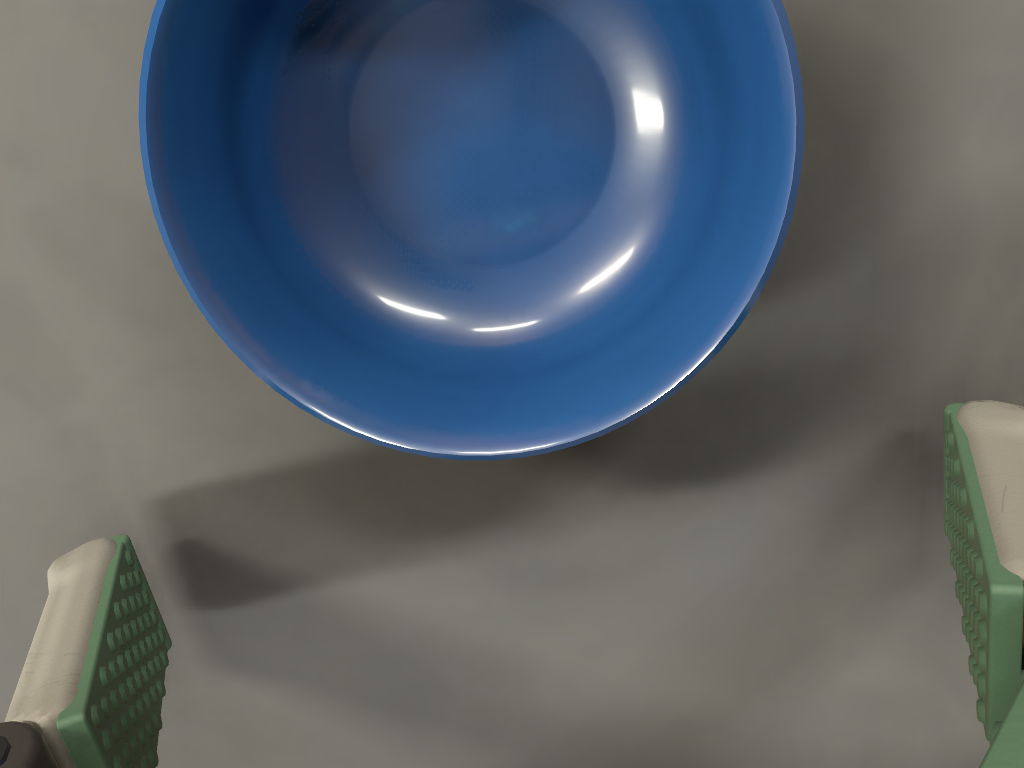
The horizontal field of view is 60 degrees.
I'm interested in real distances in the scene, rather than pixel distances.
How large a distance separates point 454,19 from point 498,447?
0.199 feet

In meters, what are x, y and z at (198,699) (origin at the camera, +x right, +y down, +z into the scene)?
(-0.064, 0.064, 0.182)

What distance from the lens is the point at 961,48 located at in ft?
0.436

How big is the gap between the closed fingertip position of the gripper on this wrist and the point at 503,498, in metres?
0.010

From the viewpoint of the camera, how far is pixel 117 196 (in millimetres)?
143

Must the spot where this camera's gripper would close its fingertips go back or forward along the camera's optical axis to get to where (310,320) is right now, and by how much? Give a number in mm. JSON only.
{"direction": "back", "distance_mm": 27}

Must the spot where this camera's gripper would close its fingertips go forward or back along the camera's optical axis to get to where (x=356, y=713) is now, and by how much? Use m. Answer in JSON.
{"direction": "forward", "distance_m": 0.027}

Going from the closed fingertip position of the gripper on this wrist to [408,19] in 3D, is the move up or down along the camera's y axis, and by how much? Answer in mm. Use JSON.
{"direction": "up", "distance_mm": 77}

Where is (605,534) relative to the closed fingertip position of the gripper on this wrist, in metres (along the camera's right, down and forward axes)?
(0.014, 0.003, 0.010)

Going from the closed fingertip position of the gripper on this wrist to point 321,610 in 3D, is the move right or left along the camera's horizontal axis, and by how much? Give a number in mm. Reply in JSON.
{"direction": "left", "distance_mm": 41}

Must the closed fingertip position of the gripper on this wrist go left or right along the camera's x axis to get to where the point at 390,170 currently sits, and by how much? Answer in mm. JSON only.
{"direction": "left", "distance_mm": 22}

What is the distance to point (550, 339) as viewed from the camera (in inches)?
5.40

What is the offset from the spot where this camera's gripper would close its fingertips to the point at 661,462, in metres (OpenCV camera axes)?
(0.023, -0.011, 0.004)

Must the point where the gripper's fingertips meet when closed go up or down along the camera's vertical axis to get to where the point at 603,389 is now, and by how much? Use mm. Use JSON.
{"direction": "up", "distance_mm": 25}

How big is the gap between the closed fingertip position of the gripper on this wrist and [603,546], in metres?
0.018

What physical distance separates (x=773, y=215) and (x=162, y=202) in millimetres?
75

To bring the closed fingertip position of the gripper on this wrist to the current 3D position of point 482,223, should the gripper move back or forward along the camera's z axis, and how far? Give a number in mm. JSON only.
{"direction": "back", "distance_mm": 19}

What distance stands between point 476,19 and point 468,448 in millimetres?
60

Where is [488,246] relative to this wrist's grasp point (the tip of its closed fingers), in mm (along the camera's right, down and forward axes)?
(-7, -47, -18)

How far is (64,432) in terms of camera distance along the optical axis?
6.28 inches
